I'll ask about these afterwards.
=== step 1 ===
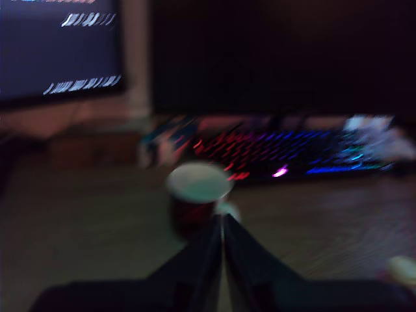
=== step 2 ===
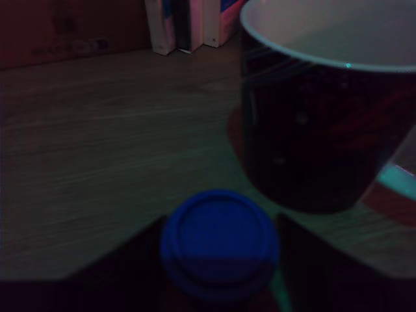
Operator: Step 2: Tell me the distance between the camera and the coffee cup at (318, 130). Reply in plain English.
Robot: The coffee cup at (318, 130) lies at roughly 0.103 m from the camera.
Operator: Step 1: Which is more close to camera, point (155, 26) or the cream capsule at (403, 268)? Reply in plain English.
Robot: For point (155, 26) versus the cream capsule at (403, 268), closer to the camera is the cream capsule at (403, 268).
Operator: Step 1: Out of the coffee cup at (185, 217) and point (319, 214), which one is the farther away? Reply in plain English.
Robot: Given the coffee cup at (185, 217) and point (319, 214), the farther one from the lens is point (319, 214).
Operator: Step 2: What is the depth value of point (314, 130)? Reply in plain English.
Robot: The picture puts point (314, 130) at a depth of 0.104 m.
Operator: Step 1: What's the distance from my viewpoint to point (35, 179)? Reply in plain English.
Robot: The range from the camera to point (35, 179) is 0.463 m.
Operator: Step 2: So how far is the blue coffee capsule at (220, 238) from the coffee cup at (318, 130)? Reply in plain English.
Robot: The distance from the blue coffee capsule at (220, 238) to the coffee cup at (318, 130) is 0.051 m.
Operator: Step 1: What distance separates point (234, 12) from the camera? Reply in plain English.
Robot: In camera coordinates, point (234, 12) has a depth of 0.404 m.
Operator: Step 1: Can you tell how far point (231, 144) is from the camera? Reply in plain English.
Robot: The camera is separated from point (231, 144) by 0.534 m.
